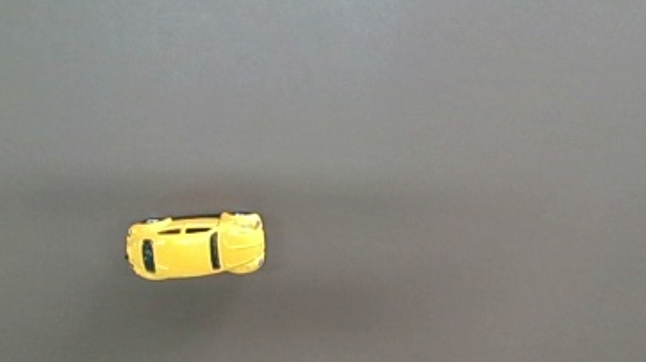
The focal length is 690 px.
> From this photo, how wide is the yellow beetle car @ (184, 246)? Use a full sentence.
A grasp on the yellow beetle car @ (184, 246) requires a jaw opening of about 4.6 centimeters.
